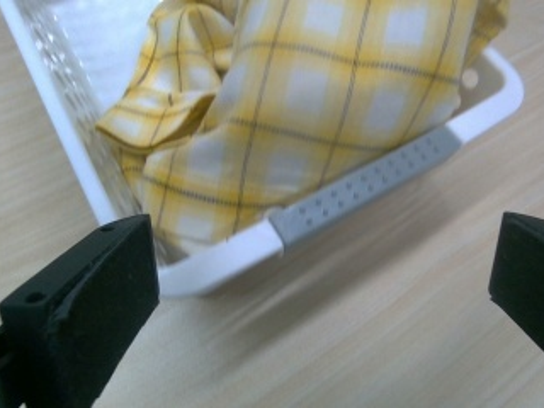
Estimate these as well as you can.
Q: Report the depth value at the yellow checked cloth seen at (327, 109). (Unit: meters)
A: Somewhere near 0.124 meters.
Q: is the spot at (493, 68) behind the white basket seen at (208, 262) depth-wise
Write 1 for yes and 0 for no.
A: 1
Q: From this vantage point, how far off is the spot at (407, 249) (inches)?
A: 7.8 inches or so.
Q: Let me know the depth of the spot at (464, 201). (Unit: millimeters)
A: About 211 millimeters.
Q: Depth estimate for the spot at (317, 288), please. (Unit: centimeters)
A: Depth: 18.8 centimeters.
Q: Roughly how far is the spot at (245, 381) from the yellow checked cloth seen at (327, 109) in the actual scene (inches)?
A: Just about 5.0 inches.
